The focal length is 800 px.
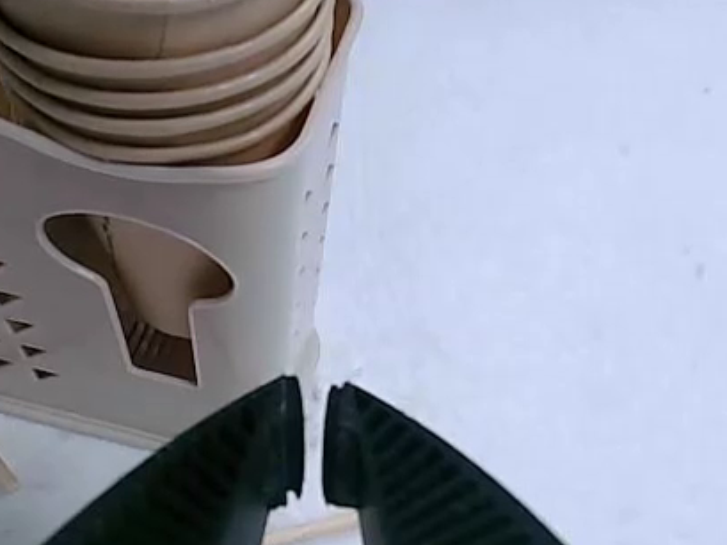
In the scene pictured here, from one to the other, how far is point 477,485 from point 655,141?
33.4cm

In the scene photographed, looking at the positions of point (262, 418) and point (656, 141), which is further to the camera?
point (656, 141)

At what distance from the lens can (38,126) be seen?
0.562 ft

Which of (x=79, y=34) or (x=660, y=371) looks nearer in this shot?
(x=79, y=34)

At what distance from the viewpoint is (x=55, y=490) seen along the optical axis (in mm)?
276

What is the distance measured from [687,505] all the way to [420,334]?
11.5 centimetres

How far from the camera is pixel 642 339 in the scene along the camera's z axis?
1.100 ft

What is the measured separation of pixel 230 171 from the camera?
16.8cm

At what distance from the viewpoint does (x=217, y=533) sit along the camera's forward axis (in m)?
0.100

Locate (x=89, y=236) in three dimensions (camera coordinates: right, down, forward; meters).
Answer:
(-0.071, -0.009, 0.207)

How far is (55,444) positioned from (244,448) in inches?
7.58

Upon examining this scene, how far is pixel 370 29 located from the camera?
442mm

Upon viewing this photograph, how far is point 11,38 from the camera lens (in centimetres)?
15.2

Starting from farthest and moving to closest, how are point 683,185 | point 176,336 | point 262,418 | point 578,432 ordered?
1. point 683,185
2. point 578,432
3. point 176,336
4. point 262,418

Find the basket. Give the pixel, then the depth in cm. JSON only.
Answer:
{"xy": [43, 176], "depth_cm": 17.4}

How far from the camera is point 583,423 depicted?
31.1 centimetres

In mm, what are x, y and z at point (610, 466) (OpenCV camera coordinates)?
(91, 71, 301)

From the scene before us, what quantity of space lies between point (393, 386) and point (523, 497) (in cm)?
6.3
